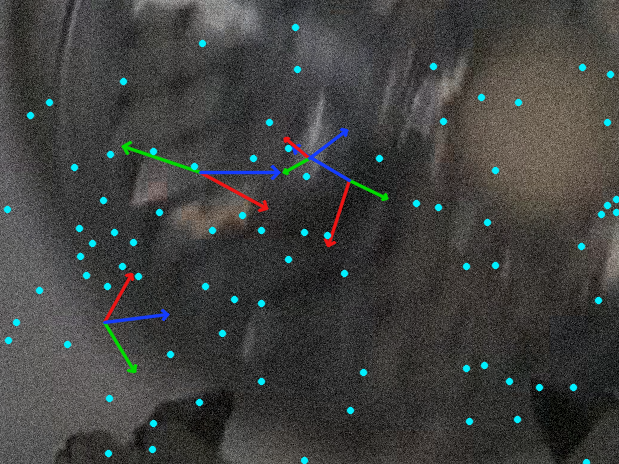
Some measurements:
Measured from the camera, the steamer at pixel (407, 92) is 0.341 meters away.
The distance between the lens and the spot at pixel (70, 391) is 0.469 meters.
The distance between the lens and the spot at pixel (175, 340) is 0.326 meters.
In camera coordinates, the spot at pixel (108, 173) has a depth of 0.327 meters.
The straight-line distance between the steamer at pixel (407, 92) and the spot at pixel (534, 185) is 0.068 meters.
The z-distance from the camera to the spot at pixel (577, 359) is 0.328 meters.
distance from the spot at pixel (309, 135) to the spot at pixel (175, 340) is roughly 0.102 meters
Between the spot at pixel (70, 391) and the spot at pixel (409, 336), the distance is 0.228 meters.
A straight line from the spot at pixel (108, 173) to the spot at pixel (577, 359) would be 0.210 meters long.
